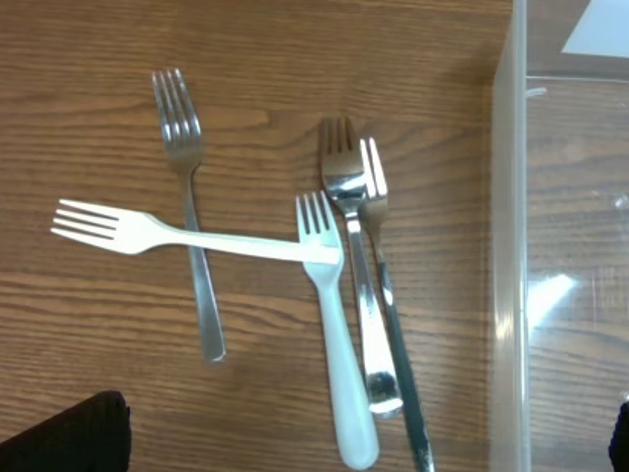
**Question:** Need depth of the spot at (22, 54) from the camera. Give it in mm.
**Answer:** Somewhere near 370 mm.

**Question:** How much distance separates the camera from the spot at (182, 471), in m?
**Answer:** Its depth is about 0.286 m.

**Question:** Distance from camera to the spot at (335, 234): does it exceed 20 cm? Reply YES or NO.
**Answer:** YES

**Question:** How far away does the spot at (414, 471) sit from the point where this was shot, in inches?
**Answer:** About 10.6 in.

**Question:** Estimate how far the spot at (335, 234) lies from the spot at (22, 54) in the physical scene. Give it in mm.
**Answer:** Just about 257 mm.

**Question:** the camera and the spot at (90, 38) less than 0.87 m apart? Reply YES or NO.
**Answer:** YES

